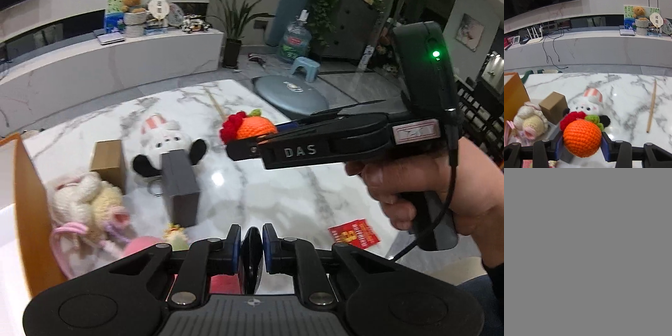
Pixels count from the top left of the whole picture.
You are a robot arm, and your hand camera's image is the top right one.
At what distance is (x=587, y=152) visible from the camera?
0.364 ft

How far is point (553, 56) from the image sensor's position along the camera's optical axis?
149.3 cm

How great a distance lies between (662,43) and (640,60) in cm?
29.5

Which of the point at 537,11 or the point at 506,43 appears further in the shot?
the point at 506,43

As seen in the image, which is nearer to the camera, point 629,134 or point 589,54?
point 629,134

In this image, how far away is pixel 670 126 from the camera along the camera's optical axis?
291 mm

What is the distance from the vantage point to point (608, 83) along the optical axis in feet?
1.52

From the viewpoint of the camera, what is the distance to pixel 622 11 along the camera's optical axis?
1308 mm

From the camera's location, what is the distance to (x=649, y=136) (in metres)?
0.28

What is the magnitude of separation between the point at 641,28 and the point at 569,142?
4.573 ft

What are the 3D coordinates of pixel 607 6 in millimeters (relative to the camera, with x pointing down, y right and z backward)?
(-848, 217, -1301)

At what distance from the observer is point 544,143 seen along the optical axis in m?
0.09

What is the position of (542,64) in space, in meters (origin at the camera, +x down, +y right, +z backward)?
(-0.248, -0.535, -1.573)

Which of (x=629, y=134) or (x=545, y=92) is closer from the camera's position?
(x=629, y=134)

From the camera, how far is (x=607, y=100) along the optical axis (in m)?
0.40

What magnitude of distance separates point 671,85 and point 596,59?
1.06 m

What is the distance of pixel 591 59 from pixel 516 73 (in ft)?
3.70

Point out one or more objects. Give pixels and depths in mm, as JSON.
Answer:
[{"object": "orange crochet fruit", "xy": [582, 138], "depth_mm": 111}, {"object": "tabletop", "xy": [667, 125], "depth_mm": 295}]
